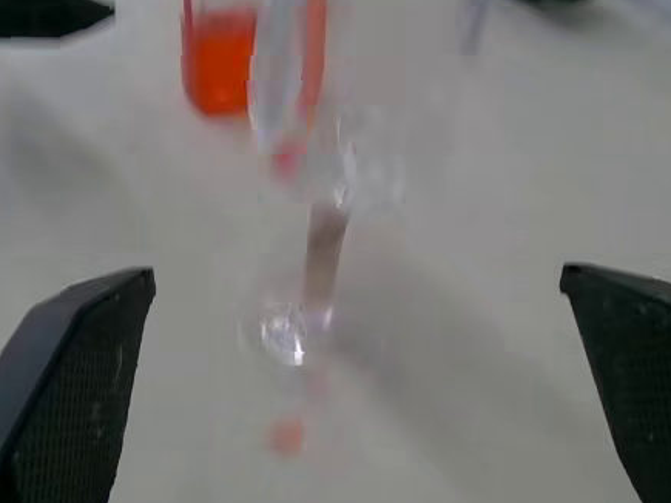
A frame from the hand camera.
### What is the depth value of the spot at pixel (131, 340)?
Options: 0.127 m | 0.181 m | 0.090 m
0.090 m

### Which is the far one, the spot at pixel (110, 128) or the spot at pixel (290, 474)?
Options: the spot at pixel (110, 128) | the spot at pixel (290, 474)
the spot at pixel (110, 128)

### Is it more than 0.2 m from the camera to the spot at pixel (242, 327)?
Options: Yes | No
Yes

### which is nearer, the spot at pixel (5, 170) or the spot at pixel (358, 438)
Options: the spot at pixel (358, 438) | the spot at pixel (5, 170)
the spot at pixel (358, 438)

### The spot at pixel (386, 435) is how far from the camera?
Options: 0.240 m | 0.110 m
0.240 m

